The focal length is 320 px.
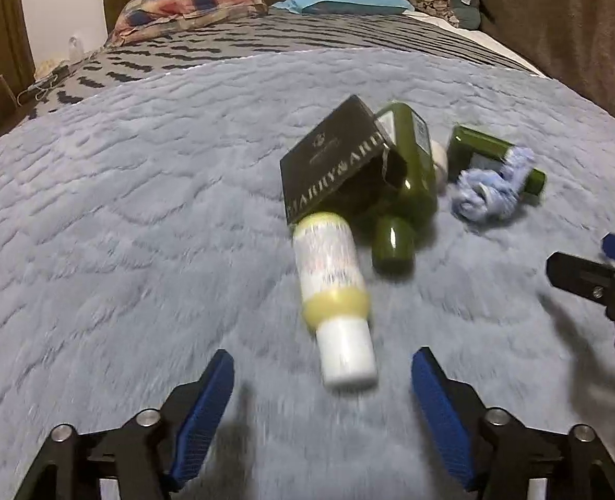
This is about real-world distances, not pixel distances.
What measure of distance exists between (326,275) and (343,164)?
63 mm

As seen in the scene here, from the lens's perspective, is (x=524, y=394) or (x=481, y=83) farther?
(x=481, y=83)

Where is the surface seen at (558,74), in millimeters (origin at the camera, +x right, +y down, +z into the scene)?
(783, -586, 677)

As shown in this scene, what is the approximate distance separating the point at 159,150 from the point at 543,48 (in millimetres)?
1176

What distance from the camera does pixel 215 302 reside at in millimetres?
158

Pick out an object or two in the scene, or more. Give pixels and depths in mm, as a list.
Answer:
- crumpled blue-white cloth [487, 192]: 176 mm
- large green bottle [403, 186]: 157 mm
- blue pack [340, 2]: 1042 mm
- grey-blue blanket [90, 248]: 185 mm
- black box [333, 165]: 172 mm

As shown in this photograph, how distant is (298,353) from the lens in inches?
5.46

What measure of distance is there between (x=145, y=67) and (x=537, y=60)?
1.200 meters

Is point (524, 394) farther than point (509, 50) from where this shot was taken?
No

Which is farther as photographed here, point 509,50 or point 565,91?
point 509,50

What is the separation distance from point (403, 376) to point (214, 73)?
19.15 inches

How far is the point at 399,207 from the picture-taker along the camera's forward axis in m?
0.159

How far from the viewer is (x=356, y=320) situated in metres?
0.127

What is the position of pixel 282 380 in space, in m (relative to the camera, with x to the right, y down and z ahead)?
(-0.011, 0.056, 0.130)

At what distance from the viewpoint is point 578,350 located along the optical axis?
0.120 metres

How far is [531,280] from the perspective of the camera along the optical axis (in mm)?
156

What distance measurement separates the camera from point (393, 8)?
3.638ft

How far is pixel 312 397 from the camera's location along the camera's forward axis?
124 millimetres
